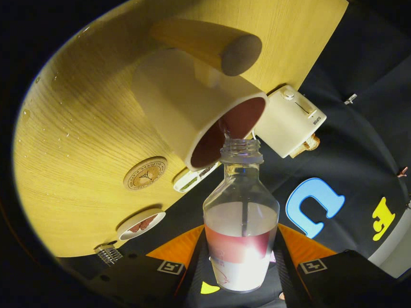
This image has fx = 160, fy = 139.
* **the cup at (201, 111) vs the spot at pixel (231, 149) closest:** cup at (201, 111)
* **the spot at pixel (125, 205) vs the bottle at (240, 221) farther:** spot at pixel (125, 205)
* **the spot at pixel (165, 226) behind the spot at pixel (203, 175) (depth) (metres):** 0.170
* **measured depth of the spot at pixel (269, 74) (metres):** 0.317
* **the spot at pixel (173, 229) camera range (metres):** 0.641
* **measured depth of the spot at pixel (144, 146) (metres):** 0.233
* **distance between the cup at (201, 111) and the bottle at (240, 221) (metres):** 0.082
